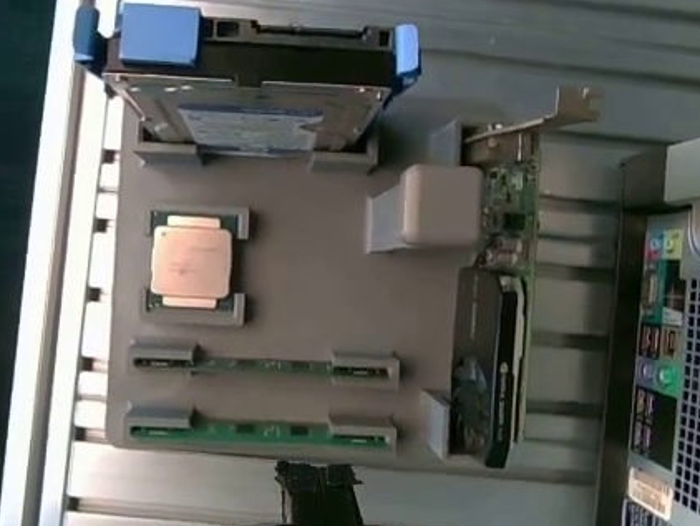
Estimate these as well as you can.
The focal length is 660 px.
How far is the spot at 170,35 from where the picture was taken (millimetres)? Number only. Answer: 212
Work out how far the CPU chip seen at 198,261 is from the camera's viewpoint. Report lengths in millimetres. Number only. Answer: 349
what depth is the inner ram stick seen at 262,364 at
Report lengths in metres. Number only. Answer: 0.360
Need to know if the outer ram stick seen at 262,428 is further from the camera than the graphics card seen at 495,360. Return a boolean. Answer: True
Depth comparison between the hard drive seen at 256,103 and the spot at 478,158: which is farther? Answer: spot at 478,158
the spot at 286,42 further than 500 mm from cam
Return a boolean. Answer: False
